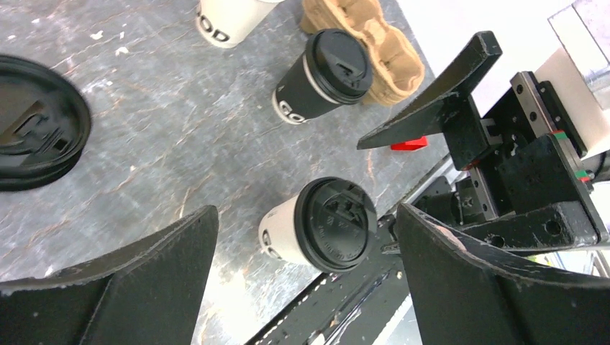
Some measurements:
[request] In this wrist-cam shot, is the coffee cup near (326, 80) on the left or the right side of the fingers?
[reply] right
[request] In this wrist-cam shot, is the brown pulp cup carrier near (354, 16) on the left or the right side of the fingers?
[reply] right
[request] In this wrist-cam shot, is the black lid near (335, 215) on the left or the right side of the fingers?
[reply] right
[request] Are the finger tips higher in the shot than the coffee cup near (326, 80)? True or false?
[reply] false
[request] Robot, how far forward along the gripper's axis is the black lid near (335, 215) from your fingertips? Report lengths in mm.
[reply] about 67 mm
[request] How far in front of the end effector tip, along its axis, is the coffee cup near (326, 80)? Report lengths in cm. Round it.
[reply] about 20 cm
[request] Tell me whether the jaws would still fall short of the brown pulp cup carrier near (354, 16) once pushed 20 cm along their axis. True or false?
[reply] true
